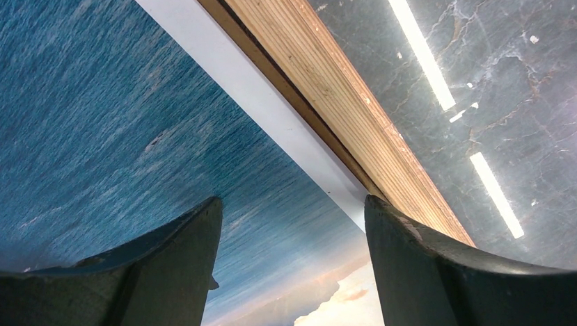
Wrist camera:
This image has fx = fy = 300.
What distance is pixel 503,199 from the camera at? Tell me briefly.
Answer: The camera is separated from pixel 503,199 by 0.157 m.
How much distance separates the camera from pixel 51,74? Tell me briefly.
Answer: The distance from the camera to pixel 51,74 is 0.118 m.
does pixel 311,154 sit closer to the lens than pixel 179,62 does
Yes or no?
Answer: No
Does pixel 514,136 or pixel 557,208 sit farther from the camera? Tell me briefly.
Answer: Out of pixel 514,136 and pixel 557,208, the one further from the camera is pixel 557,208.
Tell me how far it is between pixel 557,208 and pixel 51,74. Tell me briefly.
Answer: distance from pixel 557,208 to pixel 51,74 is roughly 0.251 m
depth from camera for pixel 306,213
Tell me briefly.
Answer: The camera is separated from pixel 306,213 by 0.155 m.
